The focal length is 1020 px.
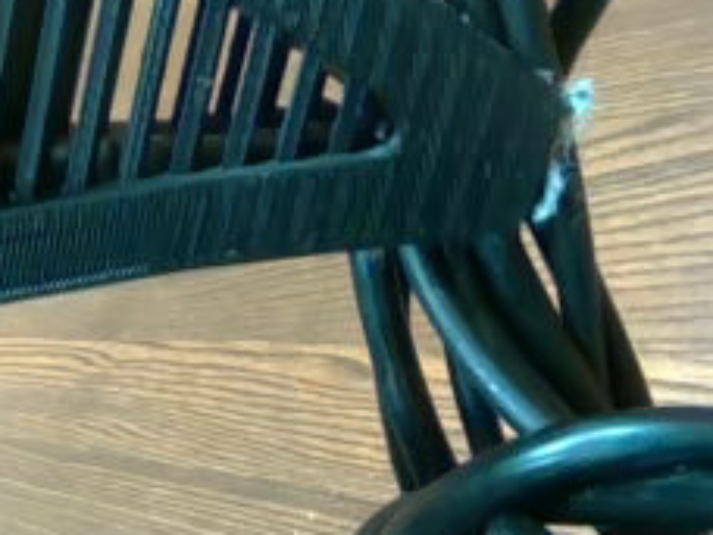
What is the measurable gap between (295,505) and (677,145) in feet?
0.768

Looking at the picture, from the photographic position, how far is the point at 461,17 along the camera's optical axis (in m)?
0.095

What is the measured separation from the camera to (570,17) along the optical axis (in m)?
0.105

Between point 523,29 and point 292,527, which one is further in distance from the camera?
point 292,527

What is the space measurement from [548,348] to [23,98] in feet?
0.192

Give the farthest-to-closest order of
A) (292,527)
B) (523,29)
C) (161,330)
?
(161,330) > (292,527) > (523,29)

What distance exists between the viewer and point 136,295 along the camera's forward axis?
64.2 cm

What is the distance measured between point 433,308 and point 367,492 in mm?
363

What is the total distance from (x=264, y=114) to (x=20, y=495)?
0.562m

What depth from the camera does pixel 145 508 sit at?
534 millimetres

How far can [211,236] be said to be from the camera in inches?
3.82

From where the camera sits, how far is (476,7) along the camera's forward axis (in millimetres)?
96

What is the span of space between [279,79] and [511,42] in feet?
0.073

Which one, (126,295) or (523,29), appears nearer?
(523,29)

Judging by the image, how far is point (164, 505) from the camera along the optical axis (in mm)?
526

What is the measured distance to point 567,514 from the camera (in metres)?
0.101

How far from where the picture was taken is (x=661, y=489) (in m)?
0.096

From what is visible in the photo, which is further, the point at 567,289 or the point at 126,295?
the point at 126,295

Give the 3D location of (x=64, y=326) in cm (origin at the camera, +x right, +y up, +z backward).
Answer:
(-19.7, -4.0, -67.1)

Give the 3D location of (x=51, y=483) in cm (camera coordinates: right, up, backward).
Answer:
(-18.0, -12.6, -59.0)

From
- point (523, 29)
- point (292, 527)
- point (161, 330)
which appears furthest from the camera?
point (161, 330)

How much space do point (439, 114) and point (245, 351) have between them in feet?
1.528

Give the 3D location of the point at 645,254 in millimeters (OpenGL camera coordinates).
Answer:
(118, 6, -438)
